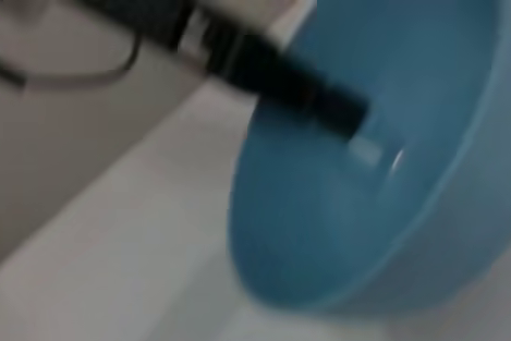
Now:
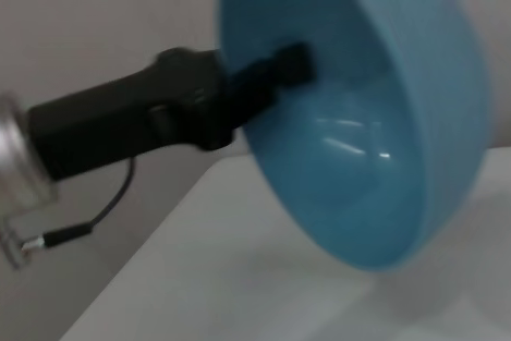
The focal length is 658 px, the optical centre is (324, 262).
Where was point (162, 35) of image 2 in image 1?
out of view
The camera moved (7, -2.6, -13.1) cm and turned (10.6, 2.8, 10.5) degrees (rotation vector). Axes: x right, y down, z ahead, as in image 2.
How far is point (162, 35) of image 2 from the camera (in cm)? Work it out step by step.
Same point in image 1: out of view, so can't triangulate
Depth by eye ≈ 66.4 cm
